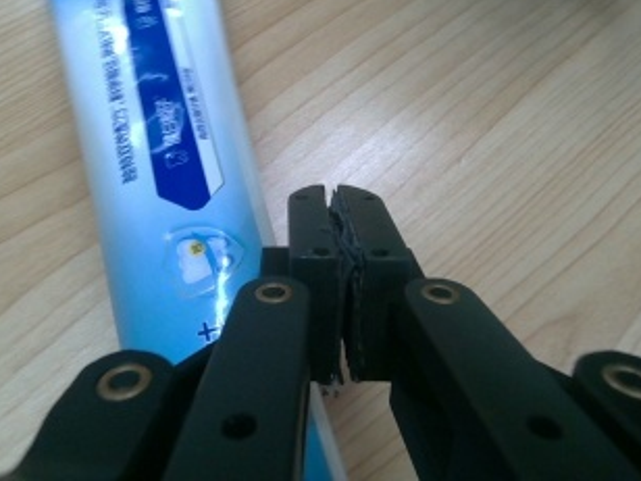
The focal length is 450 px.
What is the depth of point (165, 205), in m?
0.102
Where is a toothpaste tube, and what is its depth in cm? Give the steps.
Pixel: (140, 34)
Endpoints: (87, 176), (248, 143)
Size in the image = √((248 - 87)² + (176 - 143)²) = 164 px
Actual size ≈ 3.9 cm
Distance from the camera = focal length · actual size / size in the image = 450 · 3.9 / 164 = 10.7 cm
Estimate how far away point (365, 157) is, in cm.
13.8
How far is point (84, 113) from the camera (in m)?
0.108
